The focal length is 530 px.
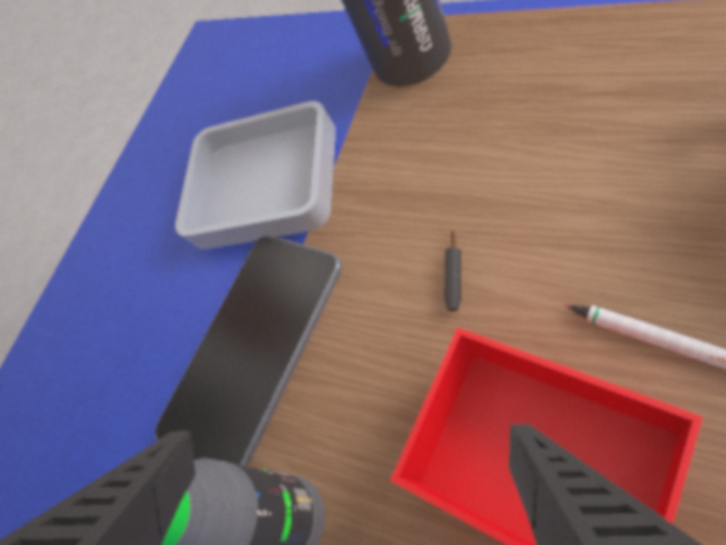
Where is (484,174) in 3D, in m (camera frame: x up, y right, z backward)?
(0.066, 0.083, -0.352)

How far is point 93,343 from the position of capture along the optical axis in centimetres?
41.8

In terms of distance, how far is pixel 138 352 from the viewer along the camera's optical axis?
39.8cm

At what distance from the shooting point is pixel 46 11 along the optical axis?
2.188 meters

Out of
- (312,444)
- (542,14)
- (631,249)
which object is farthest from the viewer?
(542,14)

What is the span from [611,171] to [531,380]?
14.1cm

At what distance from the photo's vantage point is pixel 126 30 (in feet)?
6.192

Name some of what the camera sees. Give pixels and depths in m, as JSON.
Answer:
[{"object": "plug", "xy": [453, 275], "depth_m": 0.318}, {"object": "bottle", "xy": [242, 521], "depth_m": 0.226}, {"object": "phone", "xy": [251, 350], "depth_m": 0.351}, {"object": "tray", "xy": [559, 406], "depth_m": 0.273}, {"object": "pen", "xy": [671, 340], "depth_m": 0.261}]

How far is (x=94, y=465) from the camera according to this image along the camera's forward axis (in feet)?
1.210

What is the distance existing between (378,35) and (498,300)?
8.03 inches

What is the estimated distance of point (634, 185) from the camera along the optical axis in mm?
311

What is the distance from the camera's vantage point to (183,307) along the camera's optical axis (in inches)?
15.77

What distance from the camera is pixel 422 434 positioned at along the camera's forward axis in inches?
10.26

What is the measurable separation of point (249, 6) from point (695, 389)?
1764mm

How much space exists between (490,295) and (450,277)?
2.6cm

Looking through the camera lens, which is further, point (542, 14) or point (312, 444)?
point (542, 14)

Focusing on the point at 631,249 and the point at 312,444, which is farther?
the point at 312,444

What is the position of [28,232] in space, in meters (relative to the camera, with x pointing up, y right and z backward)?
(0.118, -0.984, -1.580)
